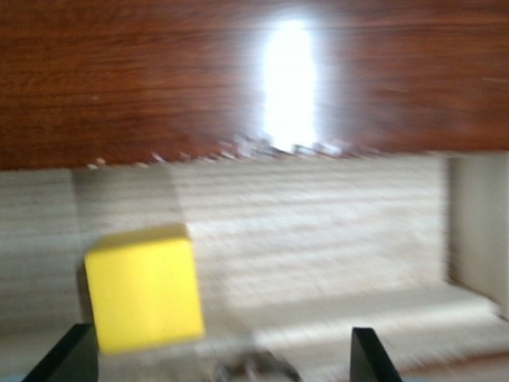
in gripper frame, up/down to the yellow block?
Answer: 1.1 cm up
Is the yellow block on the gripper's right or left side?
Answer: Left
